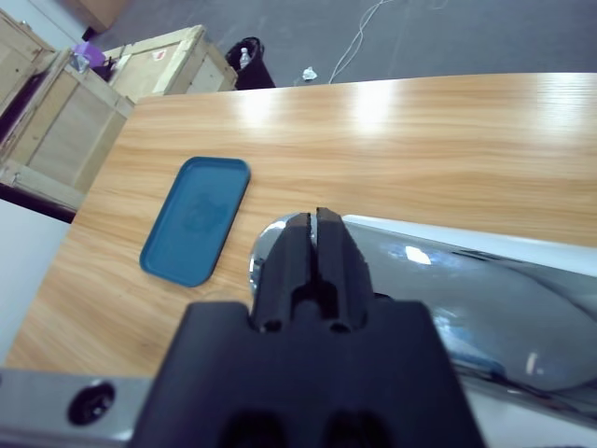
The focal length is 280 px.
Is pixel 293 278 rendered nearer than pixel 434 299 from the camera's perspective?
Yes

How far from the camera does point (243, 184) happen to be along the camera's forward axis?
486mm

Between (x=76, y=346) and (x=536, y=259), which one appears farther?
(x=76, y=346)

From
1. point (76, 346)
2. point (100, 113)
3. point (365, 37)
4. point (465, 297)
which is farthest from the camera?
point (365, 37)

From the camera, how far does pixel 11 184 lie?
0.728m

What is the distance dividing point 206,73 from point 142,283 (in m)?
1.091

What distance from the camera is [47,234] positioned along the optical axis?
680 millimetres

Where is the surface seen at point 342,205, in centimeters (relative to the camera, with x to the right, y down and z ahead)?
(5.3, -4.6, 40.6)

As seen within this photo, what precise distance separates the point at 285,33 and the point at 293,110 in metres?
1.909

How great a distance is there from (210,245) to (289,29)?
212.4 cm

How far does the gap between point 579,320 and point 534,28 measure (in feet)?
5.924

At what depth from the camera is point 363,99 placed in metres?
0.459

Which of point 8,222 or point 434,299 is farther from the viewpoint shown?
point 8,222

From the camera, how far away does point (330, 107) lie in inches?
18.89

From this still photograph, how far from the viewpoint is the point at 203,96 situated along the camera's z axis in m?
0.643

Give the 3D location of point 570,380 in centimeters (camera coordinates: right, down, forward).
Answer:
(9.0, 4.9, 9.1)

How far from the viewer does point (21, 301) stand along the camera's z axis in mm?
650

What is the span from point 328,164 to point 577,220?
1.026 feet

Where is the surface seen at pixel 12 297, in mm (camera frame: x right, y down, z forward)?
(-696, 142, 632)

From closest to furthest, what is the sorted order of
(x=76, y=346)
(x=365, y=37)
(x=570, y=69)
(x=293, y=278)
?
(x=293, y=278) → (x=76, y=346) → (x=570, y=69) → (x=365, y=37)

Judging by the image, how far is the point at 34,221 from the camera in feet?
2.144

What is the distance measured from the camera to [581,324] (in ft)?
0.308

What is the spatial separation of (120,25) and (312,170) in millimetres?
4629
